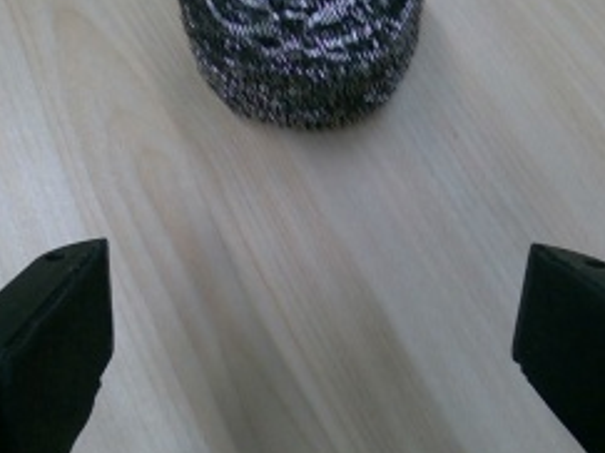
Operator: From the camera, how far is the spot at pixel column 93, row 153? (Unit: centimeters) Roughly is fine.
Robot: 15 cm
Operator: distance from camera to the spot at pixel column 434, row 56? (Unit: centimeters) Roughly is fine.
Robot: 16 cm
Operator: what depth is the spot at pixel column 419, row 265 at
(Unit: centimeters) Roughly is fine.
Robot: 15 cm
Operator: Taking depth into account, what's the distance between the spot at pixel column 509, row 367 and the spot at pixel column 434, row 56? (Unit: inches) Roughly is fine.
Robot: 3 in
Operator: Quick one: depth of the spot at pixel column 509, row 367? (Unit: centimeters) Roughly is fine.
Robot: 14 cm
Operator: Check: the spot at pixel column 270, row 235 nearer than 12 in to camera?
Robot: Yes
